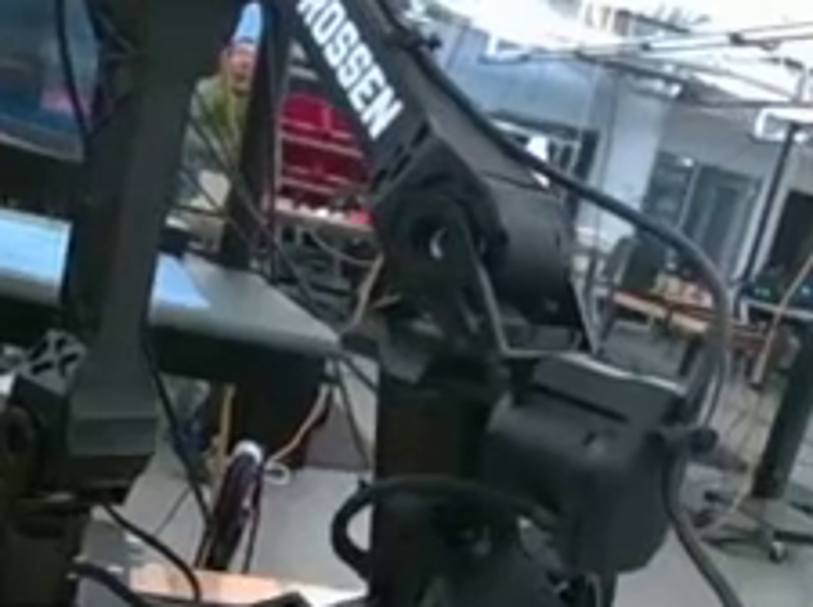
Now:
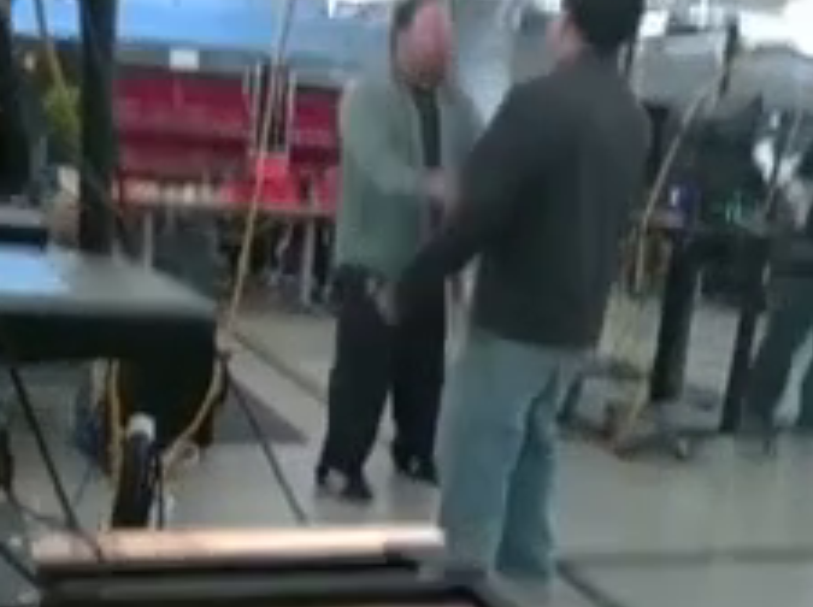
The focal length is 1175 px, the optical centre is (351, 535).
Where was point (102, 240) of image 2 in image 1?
[243, 255]
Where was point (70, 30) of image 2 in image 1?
[248, 36]
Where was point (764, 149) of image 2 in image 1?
out of view
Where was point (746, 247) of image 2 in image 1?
out of view
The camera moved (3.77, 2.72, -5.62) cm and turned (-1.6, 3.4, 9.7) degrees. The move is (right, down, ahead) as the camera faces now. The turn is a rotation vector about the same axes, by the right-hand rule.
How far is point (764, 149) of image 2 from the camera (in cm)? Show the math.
Match in image 1: out of view, so can't triangulate
Depth by eye ≈ 520.3 cm
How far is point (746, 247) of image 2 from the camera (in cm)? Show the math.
Match in image 1: out of view, so can't triangulate
Depth by eye ≈ 530.5 cm
